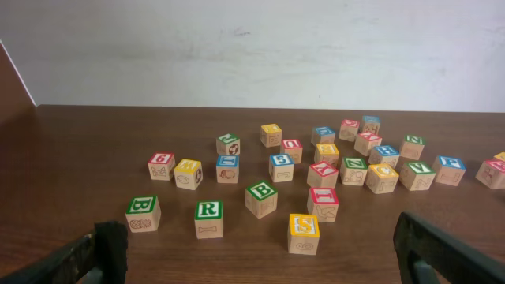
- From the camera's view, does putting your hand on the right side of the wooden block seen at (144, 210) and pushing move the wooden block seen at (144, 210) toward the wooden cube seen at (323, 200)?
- no
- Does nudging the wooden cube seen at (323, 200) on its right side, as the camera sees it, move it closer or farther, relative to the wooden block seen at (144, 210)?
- closer
